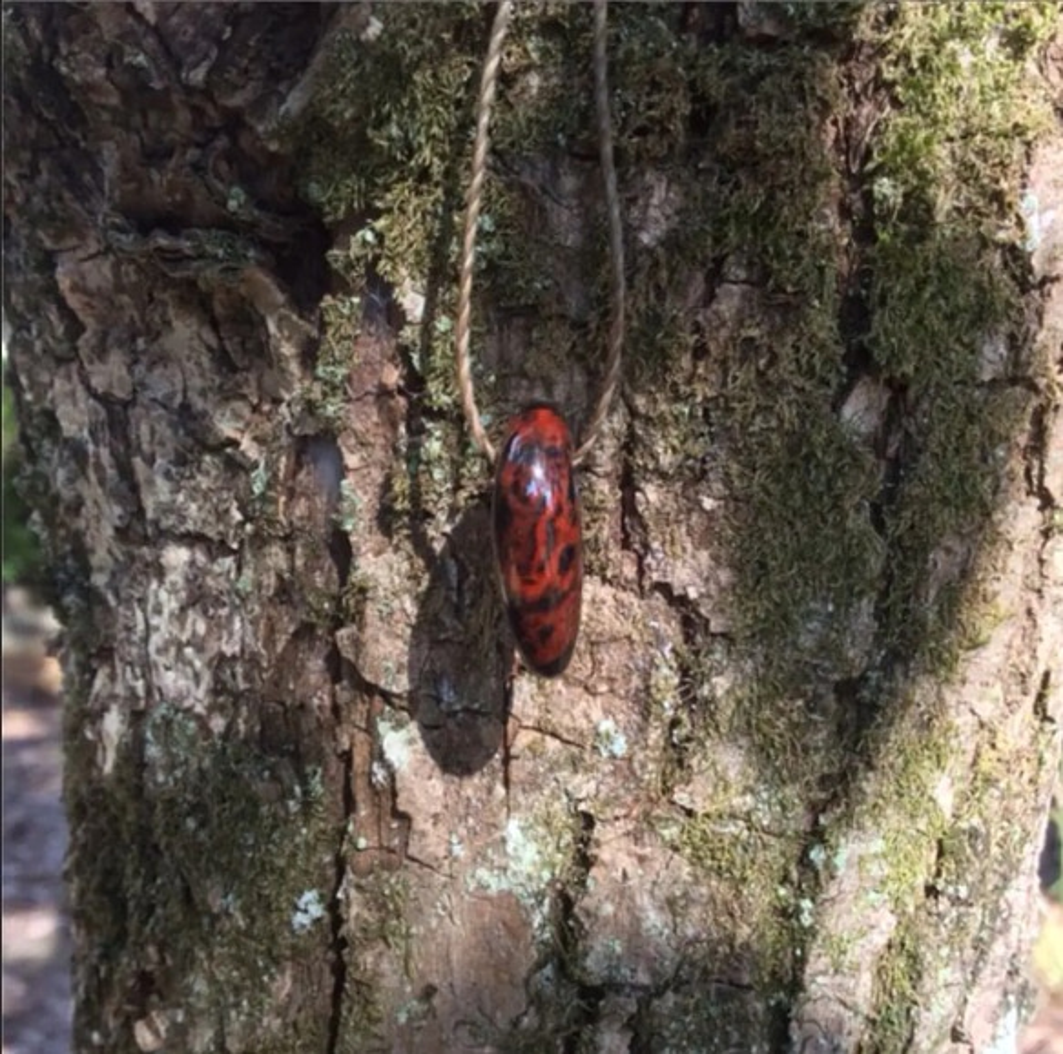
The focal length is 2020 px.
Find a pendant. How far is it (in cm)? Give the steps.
Location: (540, 538)
Edge pixels: (533, 403), (547, 673)
Span in pixels = sqrt((547 - 533)^2 + (673 - 403)^2) = 270 px
Physical span ≈ 4.4 cm
Distance from the camera = focal length * physical span / span in pixels = 2020 * 4.4 / 270 = 32.9 cm
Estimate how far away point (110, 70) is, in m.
0.35
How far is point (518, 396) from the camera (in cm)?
33.9
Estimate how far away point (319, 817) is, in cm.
35.8
